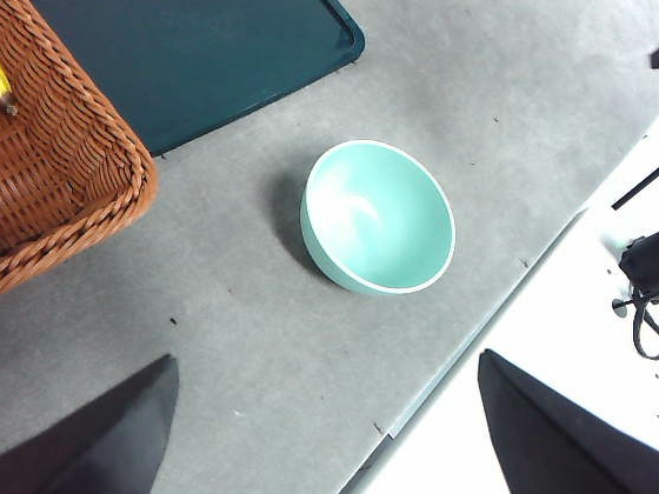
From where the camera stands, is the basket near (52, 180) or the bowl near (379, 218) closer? the basket
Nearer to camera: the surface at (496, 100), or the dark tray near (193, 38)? the dark tray near (193, 38)
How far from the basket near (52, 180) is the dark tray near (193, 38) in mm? roughly 173 millimeters
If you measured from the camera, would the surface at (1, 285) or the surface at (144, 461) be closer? the surface at (144, 461)
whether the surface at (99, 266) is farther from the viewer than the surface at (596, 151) nope
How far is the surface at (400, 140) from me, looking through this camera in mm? roughly 497 millimeters
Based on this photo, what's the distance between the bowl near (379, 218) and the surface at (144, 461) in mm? roughly 361 millimeters
